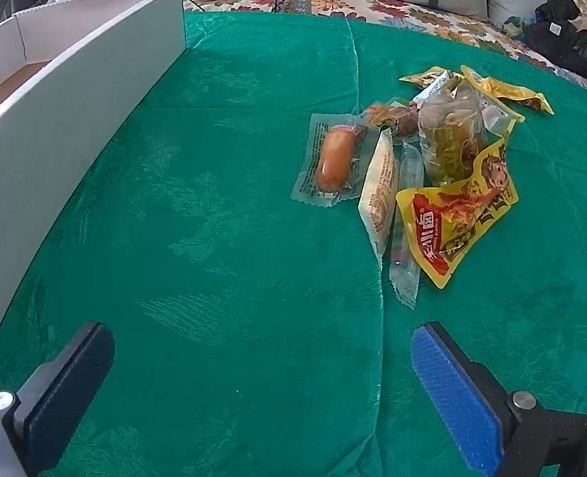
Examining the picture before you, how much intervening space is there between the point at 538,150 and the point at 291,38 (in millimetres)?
385

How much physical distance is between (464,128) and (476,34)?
40.79 inches

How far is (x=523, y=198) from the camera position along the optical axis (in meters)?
0.284

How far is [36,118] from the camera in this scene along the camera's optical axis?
0.182 meters

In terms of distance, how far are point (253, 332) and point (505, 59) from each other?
72.3cm

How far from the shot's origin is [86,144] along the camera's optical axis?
0.252m

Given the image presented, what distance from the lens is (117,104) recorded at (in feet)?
0.949

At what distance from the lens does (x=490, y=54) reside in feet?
1.856

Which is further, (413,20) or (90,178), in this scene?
(413,20)

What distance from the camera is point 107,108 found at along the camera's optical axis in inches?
10.78

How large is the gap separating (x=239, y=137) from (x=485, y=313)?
0.808 feet

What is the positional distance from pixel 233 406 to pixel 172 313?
0.066 meters

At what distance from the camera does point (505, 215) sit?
266 millimetres

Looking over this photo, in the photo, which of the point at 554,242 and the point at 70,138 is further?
the point at 554,242

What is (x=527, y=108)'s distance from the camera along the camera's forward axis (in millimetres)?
416

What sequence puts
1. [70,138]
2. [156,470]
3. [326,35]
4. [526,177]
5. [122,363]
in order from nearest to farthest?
[156,470]
[122,363]
[70,138]
[526,177]
[326,35]

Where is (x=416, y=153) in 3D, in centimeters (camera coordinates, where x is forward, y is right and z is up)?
(27.5, 10.3, 6.9)

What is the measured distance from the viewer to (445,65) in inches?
18.50

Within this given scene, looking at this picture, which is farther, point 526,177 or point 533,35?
point 533,35

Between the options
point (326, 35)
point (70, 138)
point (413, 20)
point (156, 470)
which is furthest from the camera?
point (413, 20)

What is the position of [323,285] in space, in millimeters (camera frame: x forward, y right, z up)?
(214, 19, -29)

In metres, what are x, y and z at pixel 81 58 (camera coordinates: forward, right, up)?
(0.215, -0.166, 0.142)
